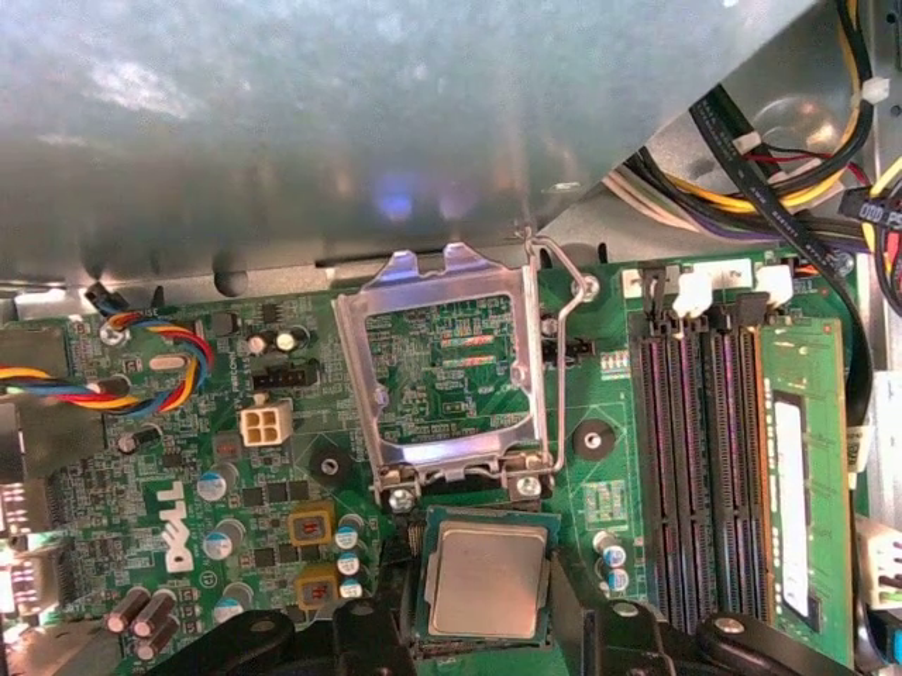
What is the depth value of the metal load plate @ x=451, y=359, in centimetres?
Approx. 15.9 cm.
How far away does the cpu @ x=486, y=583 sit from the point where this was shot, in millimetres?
Approx. 151 mm.
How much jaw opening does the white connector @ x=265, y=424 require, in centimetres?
Approx. 1.4 cm.
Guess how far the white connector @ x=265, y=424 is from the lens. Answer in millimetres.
Approx. 147 mm.
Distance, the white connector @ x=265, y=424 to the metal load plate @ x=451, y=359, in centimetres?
Approx. 5.3 cm.
